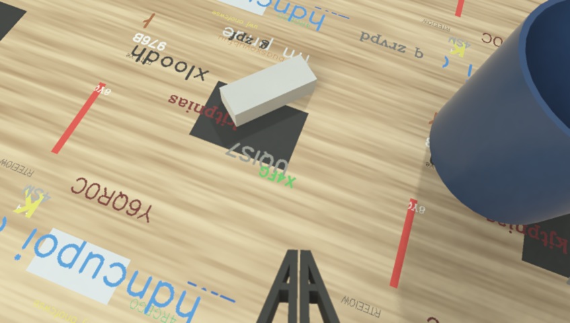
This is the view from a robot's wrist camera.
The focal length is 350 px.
The image puts point column 359, row 75 at a depth of 0.23 m.
The straight-line distance between the block at column 267, row 89 and point column 189, row 64 is 0.06 m.
Between point column 568, row 278 and point column 359, row 75, the distance is 0.17 m.
From point column 183, row 46 to point column 234, row 224 it is 0.13 m.
Ranking point column 189, row 64 and point column 42, row 160 by depth, the farther comes out as point column 189, row 64.
